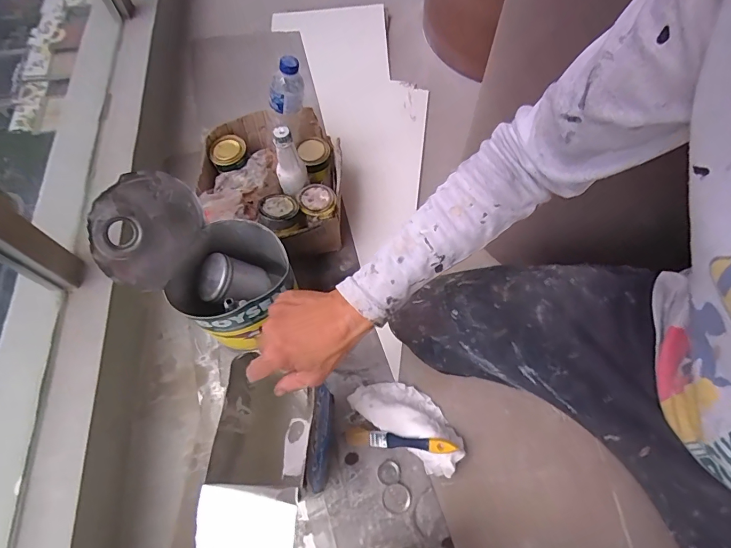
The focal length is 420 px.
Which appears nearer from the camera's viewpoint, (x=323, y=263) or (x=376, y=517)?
(x=376, y=517)

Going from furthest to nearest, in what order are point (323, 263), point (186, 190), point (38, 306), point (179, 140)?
point (179, 140)
point (323, 263)
point (38, 306)
point (186, 190)

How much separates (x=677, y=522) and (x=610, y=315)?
0.20 metres

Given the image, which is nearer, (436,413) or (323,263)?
(436,413)

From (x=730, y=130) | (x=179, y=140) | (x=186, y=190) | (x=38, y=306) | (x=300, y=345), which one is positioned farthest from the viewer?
(x=179, y=140)

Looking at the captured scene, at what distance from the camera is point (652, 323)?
45.3 cm

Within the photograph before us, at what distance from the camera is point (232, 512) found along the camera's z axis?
42.5 cm

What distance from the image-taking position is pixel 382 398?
0.68m

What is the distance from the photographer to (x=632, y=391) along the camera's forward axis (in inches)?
16.97

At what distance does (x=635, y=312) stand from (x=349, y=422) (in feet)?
1.46

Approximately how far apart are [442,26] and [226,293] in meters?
0.75

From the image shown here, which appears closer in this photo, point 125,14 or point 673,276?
point 673,276

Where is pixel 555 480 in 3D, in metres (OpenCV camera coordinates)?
(0.291, 0.316, 0.640)

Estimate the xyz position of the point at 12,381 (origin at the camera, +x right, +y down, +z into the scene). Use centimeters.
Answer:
(-50.0, 15.3, 59.2)

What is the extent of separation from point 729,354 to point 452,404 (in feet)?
1.55

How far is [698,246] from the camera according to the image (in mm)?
253

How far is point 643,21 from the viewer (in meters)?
0.27

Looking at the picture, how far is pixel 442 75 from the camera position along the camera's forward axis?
1.01 meters

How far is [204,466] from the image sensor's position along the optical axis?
661 mm

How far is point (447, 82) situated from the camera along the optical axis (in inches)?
39.55

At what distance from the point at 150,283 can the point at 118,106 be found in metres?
0.50

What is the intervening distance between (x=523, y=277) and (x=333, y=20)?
0.90 meters

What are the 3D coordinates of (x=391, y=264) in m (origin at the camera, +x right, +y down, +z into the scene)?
(0.025, -0.009, 0.404)
